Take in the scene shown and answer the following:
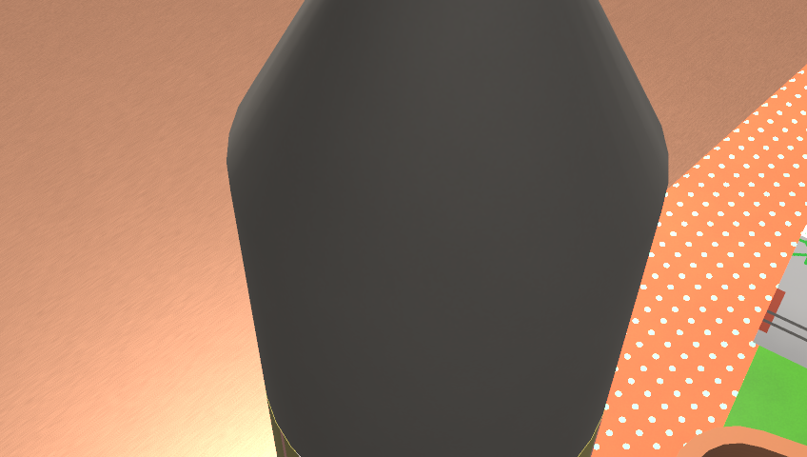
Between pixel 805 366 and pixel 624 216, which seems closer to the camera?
pixel 624 216

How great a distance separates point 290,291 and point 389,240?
27 mm

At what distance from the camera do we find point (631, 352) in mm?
466

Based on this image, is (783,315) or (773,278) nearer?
(783,315)

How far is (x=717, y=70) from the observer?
1492 millimetres

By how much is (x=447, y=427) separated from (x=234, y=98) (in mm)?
1271

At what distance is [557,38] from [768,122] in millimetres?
403

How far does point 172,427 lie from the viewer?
114.9 cm

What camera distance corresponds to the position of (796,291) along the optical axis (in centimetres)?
43.4

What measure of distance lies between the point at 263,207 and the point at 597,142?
61mm

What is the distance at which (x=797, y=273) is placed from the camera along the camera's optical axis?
0.427 meters

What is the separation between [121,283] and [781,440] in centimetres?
96.5

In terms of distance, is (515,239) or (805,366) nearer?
(515,239)

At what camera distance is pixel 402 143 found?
18.3cm

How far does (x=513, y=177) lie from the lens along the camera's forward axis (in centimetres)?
18.5

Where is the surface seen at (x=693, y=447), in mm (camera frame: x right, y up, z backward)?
(109, -82, -417)

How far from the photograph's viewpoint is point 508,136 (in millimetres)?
182

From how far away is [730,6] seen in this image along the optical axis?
157.7 cm

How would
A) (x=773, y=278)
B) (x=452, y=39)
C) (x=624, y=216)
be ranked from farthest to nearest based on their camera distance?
(x=773, y=278), (x=624, y=216), (x=452, y=39)

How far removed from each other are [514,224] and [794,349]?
30.8cm

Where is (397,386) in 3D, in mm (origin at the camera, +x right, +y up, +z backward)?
(-1, -30, -212)

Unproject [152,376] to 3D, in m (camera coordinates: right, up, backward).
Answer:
(-0.268, -0.158, -1.187)

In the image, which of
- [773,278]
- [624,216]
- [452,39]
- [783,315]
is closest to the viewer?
[452,39]
